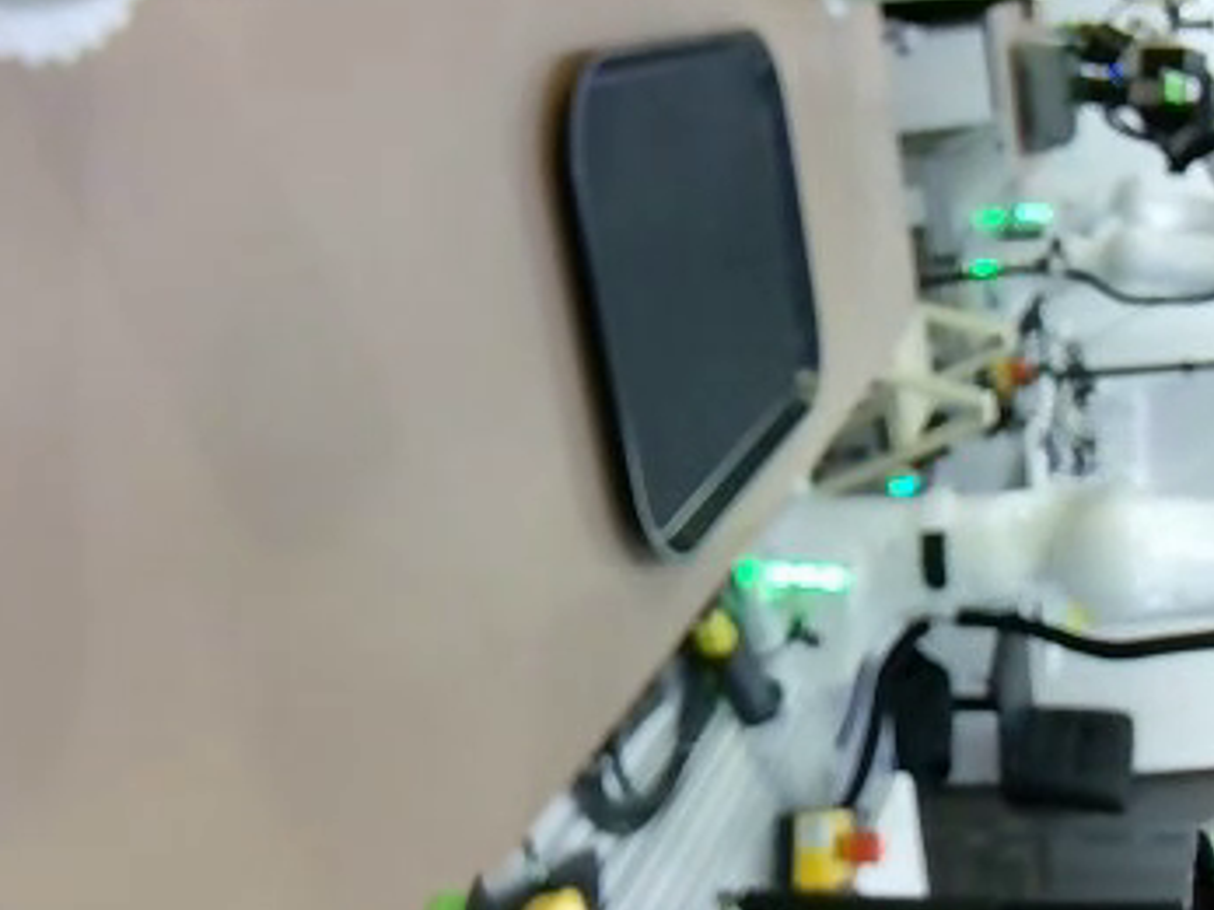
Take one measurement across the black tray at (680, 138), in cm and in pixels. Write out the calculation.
Actual span ≈ 25.8 cm
Edge pixels: (660, 48), (729, 501)
Span in pixels = √((729 − 660)² + (501 − 48)²) = 458 px
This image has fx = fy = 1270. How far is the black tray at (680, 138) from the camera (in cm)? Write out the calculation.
Distance = focal length × actual span / span in pixels = 1270 × 25.8 / 458 = 71.5 cm
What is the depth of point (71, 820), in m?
0.31
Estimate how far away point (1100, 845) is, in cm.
388.7
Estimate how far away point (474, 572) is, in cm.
50.4
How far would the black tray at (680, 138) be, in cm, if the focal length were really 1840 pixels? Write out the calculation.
Distance = focal length × actual span / span in pixels = 1840 × 25.8 / 458 = 103.7 cm
